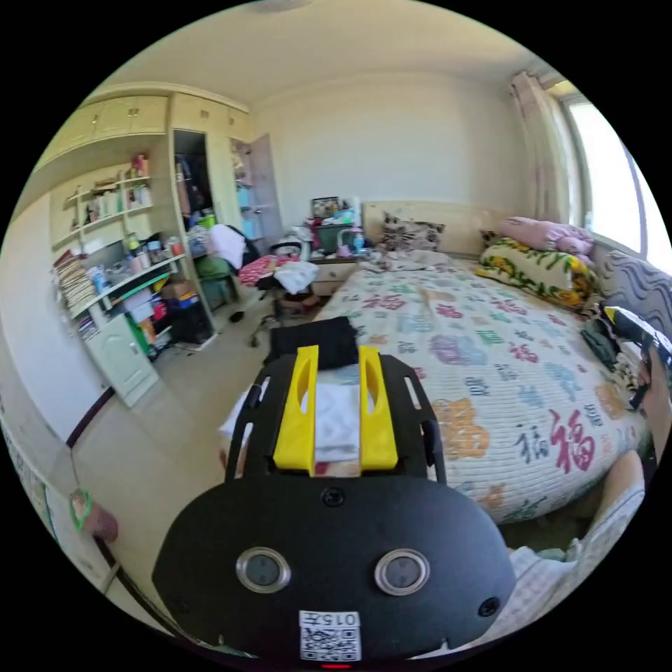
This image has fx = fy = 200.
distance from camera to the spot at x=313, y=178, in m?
2.03 metres

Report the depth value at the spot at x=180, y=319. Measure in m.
1.74 metres

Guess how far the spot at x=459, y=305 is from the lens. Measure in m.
0.89 metres

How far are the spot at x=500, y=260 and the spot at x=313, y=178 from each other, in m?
2.38 metres

